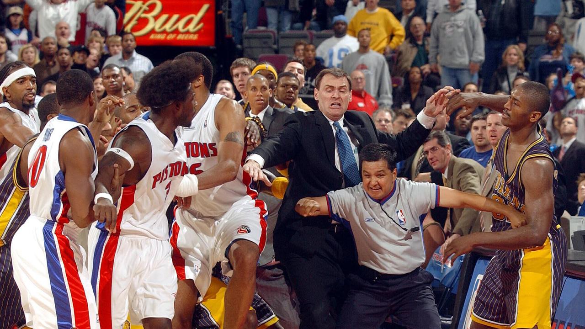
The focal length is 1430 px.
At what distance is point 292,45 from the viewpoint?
1004 inches

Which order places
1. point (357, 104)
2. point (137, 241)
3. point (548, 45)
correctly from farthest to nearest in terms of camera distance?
point (548, 45)
point (357, 104)
point (137, 241)

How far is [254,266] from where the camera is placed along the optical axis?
979 centimetres

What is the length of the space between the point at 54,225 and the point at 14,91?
3372 millimetres

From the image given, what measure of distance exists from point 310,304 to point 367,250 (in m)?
0.60

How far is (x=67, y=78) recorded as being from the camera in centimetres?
861

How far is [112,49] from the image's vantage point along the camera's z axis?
22969 mm

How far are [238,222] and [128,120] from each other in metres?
3.15

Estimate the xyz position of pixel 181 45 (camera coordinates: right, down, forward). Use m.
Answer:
(-2.10, -2.25, 27.11)

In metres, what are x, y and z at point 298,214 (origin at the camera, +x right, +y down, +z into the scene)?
(0.04, 0.38, 10.70)

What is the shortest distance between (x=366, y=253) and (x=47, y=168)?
3049 mm

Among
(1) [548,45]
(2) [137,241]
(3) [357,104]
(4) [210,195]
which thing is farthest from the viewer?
(1) [548,45]

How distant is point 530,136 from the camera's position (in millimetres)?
9500

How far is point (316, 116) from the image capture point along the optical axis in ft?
36.2

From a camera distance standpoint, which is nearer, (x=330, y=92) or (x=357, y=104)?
(x=330, y=92)

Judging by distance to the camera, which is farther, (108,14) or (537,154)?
(108,14)

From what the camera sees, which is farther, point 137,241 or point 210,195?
point 210,195

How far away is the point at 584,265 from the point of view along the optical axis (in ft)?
32.3

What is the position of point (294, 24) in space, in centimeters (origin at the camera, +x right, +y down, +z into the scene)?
(3, -261, 2670)

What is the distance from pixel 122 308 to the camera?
8625 mm

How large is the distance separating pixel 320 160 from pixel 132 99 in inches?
112

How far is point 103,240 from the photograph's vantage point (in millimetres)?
8617

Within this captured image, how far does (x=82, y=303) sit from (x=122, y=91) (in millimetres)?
7854
